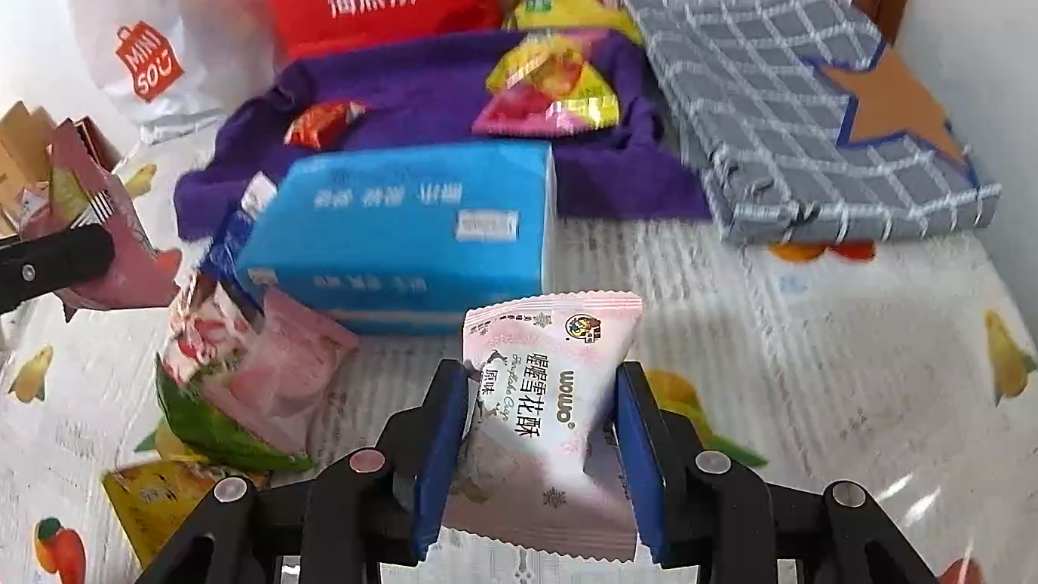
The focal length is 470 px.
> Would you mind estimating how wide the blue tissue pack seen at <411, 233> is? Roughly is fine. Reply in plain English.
From the image, the width of the blue tissue pack seen at <411, 233> is estimated at 4 in.
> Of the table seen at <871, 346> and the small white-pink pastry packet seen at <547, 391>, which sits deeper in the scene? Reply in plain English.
As for the table seen at <871, 346> and the small white-pink pastry packet seen at <547, 391>, the farther away is the table.
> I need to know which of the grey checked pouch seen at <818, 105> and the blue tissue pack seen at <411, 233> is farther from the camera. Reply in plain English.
Between the grey checked pouch seen at <818, 105> and the blue tissue pack seen at <411, 233>, the one lying at greater depth is the grey checked pouch.
